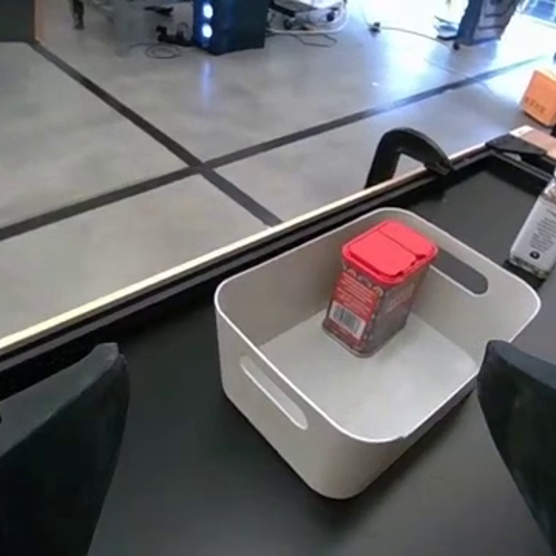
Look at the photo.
Test item: indicate whether the red box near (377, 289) is located left or right of the gripper. right
Tell me how much farther the gripper must advance to line up with the red box. Answer in centimeters. 21.8
